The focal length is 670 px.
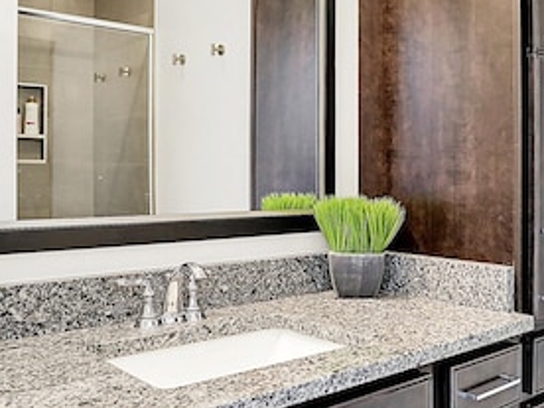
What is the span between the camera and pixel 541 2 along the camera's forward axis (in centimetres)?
153

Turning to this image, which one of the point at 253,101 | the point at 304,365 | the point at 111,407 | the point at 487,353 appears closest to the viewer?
the point at 111,407

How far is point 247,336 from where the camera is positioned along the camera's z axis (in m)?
1.49

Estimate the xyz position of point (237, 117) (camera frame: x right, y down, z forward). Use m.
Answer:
(-0.09, -0.23, 1.81)

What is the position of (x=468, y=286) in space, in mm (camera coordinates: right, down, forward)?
(496, 208, 1643)

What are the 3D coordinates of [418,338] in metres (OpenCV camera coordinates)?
(0.30, 0.27, 1.33)

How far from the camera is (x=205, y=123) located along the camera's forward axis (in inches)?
68.3

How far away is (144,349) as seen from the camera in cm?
134

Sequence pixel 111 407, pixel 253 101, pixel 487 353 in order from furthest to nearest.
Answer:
pixel 253 101 > pixel 487 353 > pixel 111 407

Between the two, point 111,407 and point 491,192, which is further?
point 491,192

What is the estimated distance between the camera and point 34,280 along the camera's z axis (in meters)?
1.41

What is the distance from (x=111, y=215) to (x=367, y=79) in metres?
0.83

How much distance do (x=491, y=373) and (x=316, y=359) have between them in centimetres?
47

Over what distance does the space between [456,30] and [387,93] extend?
0.94 ft

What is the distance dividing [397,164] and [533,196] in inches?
16.4

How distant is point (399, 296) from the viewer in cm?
179

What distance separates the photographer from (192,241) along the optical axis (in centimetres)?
165

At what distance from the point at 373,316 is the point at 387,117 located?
0.60 meters

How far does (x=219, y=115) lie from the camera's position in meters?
1.76

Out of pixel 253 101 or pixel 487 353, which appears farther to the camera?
pixel 253 101

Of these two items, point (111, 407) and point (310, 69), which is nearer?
point (111, 407)

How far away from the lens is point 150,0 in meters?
1.62

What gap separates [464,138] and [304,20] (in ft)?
1.98
